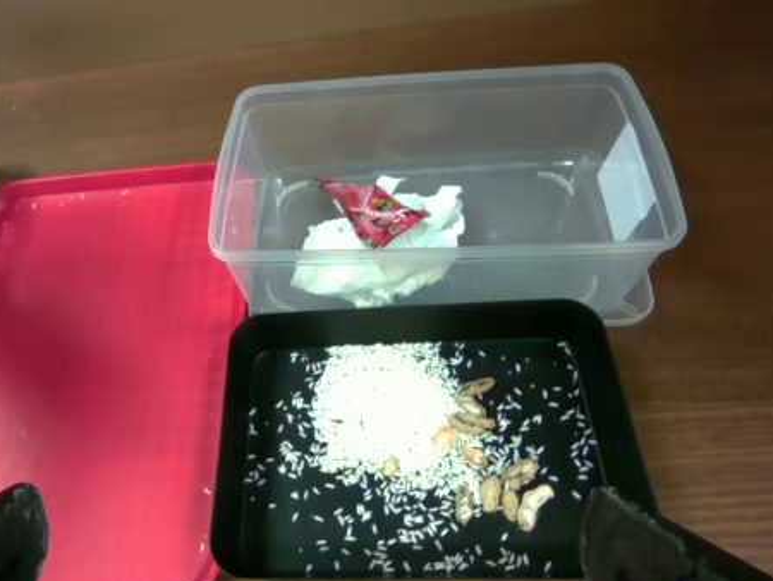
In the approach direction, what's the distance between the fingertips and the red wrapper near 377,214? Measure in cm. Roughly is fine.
Approximately 37 centimetres

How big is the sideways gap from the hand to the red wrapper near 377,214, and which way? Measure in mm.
Right by 50 millimetres

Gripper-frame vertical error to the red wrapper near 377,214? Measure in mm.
Down by 48 millimetres

